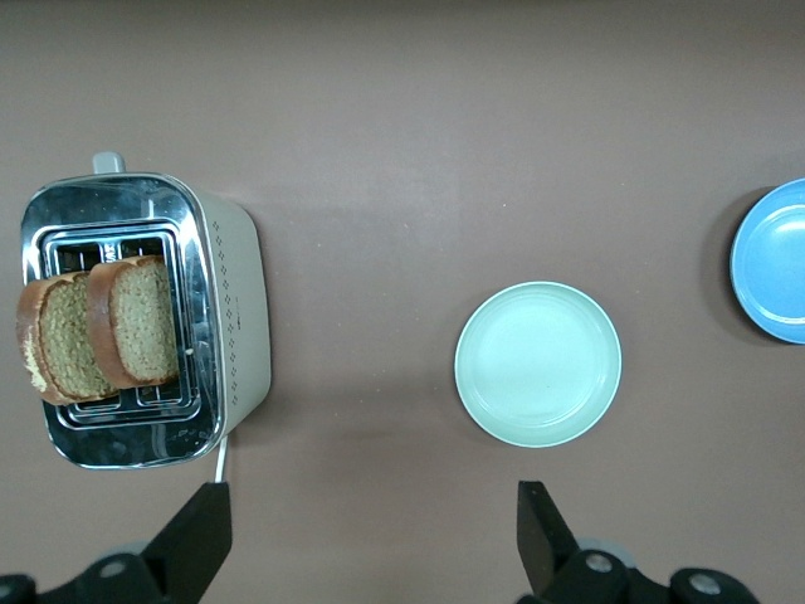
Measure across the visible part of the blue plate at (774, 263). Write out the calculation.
Actual span: about 16.5 cm
Opposite edges: (767, 193), (767, 332)
Span in pixels = 332 - 193 = 139 px
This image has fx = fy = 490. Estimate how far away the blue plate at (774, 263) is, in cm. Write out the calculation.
Depth = focal length * actual span / span in pixels = 490 * 16.5 / 139 = 58.2 cm
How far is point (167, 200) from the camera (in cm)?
39.6
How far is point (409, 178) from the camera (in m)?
0.578
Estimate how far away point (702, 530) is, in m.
0.616
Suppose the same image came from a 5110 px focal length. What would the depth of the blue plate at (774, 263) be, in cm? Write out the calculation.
Depth = focal length * actual span / span in pixels = 5110 * 16.5 / 139 = 606.6 cm
